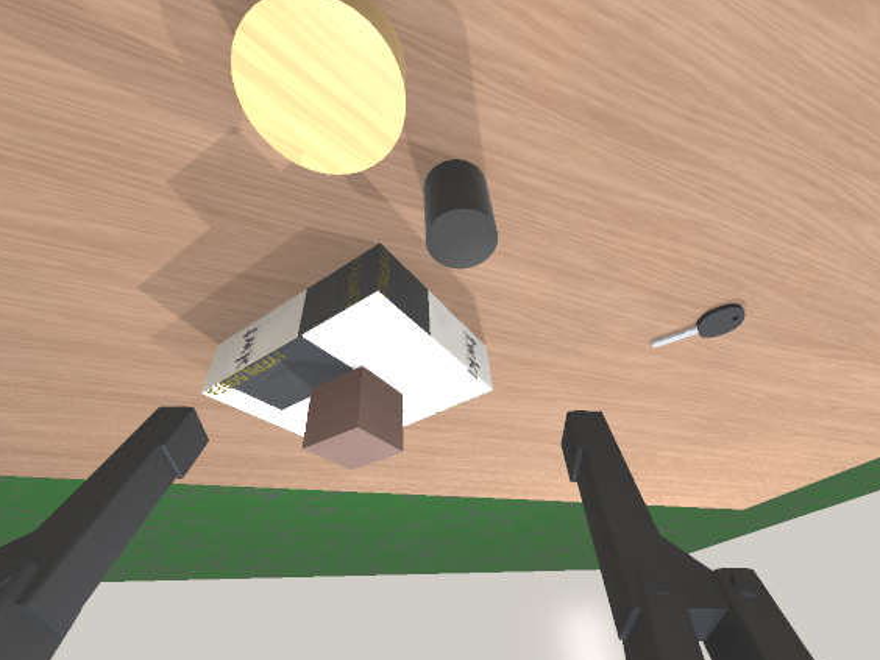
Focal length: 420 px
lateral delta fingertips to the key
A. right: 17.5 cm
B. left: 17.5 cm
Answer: A.
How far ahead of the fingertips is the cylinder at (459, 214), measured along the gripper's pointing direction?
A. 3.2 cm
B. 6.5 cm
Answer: B.
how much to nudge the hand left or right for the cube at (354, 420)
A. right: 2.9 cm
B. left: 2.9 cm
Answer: B.
